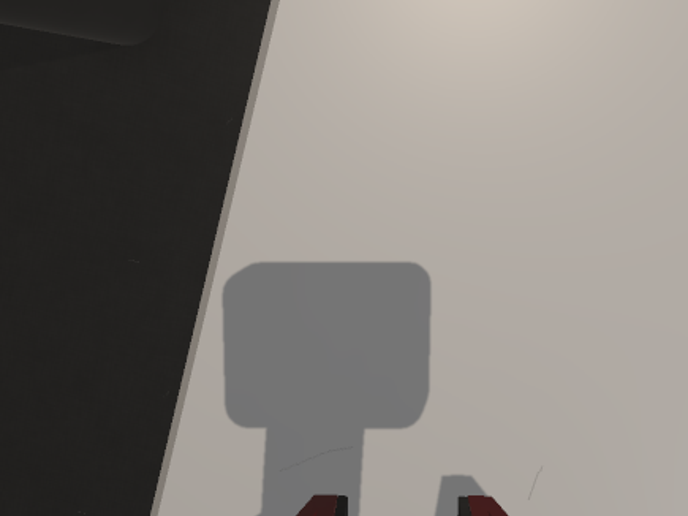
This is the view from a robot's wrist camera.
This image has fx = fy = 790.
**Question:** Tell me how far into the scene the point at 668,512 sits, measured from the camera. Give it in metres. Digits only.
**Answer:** 0.163

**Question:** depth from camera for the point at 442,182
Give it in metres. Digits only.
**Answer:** 0.154

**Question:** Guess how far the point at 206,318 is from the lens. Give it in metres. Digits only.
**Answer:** 0.164

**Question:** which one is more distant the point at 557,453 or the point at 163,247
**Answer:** point at 163,247

